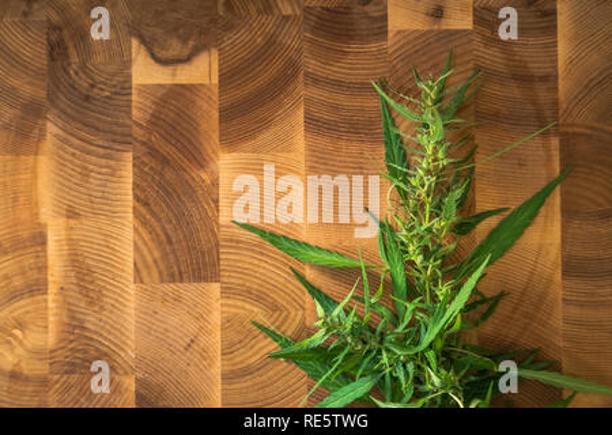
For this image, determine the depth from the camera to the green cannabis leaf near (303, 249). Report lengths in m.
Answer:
0.290 m.
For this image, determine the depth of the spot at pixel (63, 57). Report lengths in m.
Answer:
0.311 m.
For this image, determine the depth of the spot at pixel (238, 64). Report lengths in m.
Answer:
0.309 m.
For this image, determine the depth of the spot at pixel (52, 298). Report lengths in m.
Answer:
0.312 m.
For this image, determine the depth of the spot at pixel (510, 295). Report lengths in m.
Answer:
0.305 m.
